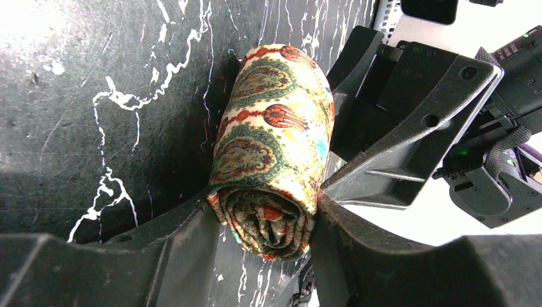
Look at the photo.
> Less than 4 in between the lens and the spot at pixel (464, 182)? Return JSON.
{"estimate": false}
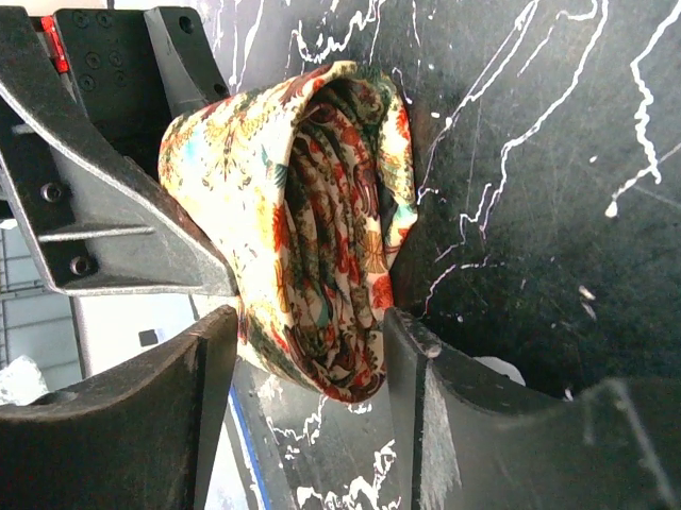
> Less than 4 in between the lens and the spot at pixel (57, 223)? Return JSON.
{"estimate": false}
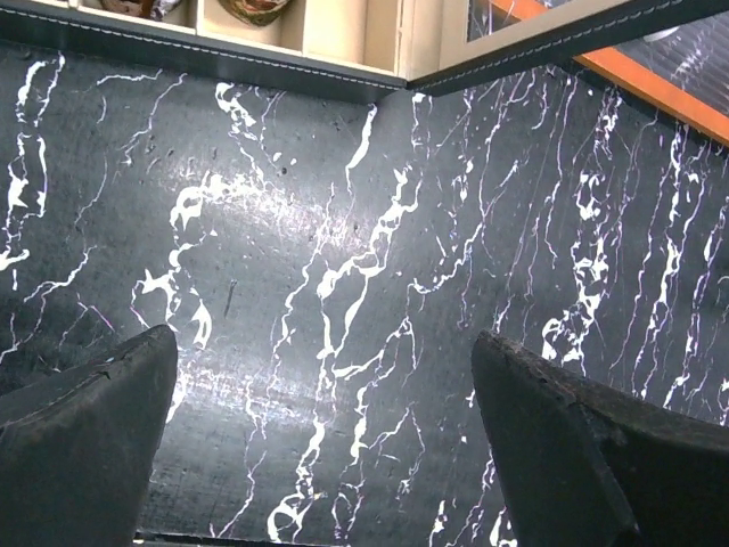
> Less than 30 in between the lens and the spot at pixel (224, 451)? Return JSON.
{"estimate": true}
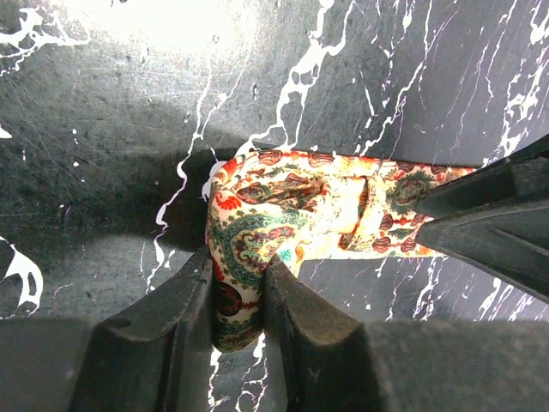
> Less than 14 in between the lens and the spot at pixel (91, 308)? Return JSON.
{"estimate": true}
